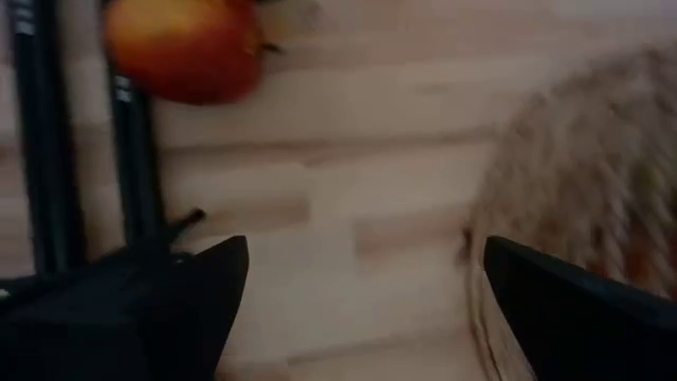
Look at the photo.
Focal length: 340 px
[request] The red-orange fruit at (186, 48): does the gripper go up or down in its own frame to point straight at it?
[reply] The gripper should go up.
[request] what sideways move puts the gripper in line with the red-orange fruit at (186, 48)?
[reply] It comes to 9.3 cm left.
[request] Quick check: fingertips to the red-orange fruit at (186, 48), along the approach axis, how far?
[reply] That'd be 10.1 cm.
